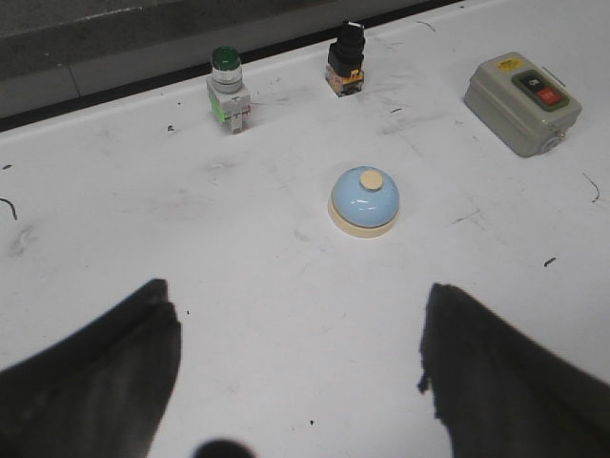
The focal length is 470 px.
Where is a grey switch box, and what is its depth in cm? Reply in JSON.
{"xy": [516, 97], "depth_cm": 44.8}
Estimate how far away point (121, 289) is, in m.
0.362
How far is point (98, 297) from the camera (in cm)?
35.7
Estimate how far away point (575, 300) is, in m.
0.387
